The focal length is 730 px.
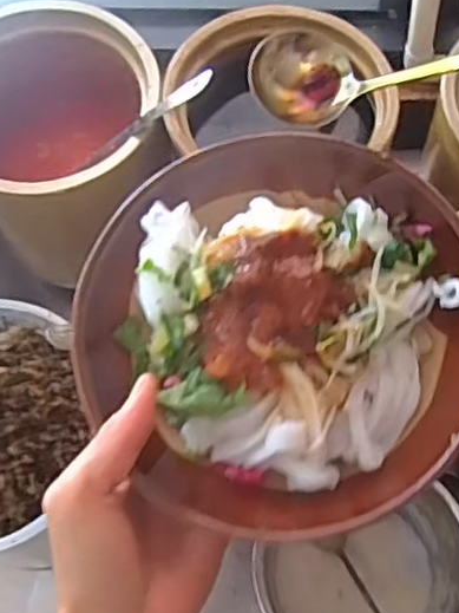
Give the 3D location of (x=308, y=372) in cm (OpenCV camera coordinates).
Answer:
(3.4, 2.8, 31.0)

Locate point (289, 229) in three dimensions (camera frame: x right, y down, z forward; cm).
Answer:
(2.7, -3.3, 32.0)

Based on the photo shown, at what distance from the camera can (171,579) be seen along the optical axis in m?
0.318

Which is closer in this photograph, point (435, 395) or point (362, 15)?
point (435, 395)

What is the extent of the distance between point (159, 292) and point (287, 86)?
195 mm

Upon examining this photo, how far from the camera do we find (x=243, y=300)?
310 millimetres

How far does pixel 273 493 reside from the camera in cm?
33.1

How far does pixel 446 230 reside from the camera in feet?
1.091

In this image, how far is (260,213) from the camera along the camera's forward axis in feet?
1.126

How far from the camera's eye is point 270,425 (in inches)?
12.31

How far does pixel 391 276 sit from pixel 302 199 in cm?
7.0

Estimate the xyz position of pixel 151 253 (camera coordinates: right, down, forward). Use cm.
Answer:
(-3.4, -2.4, 34.3)

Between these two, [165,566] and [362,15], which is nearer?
[165,566]

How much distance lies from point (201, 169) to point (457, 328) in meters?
0.153

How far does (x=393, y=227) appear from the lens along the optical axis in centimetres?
34.6

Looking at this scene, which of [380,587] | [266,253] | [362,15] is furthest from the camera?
[362,15]

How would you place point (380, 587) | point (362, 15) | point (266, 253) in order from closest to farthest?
point (266, 253), point (380, 587), point (362, 15)

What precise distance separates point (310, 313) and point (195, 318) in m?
0.053

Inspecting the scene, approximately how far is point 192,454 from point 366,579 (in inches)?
10.23

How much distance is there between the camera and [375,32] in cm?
64.5

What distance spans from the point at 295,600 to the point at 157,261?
28.8cm

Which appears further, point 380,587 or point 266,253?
point 380,587

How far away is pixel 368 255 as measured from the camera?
325 mm
